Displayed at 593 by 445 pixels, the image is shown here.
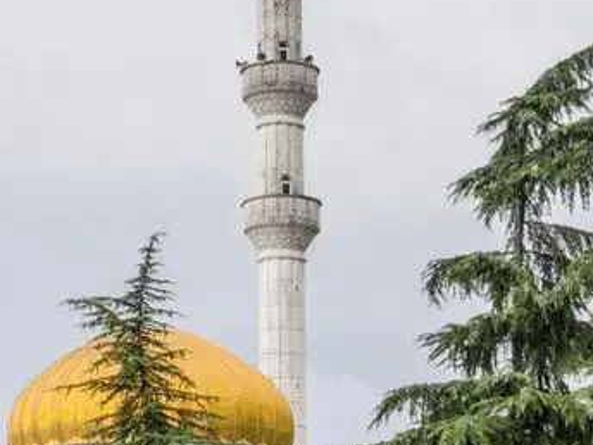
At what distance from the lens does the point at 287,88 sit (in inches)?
2566

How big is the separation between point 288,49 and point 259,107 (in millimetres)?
2264

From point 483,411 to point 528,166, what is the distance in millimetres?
3734

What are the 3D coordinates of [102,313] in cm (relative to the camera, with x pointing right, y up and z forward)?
(-327, -153, 3549)

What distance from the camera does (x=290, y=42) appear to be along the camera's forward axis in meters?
66.8

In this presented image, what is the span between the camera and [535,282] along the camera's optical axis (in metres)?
31.9

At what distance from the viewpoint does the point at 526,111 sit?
3215cm

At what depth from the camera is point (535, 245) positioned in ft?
106

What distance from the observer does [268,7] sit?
67616mm

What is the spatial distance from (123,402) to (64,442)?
60.0 feet

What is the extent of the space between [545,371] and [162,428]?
24.0 ft

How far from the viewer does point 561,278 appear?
3151 cm

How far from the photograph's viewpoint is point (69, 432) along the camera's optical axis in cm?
5353

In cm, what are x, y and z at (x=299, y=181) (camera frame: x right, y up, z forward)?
(7, 123, 6417)

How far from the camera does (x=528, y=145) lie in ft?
106

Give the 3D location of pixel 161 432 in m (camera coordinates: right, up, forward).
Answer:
(-2.29, -3.56, 35.66)
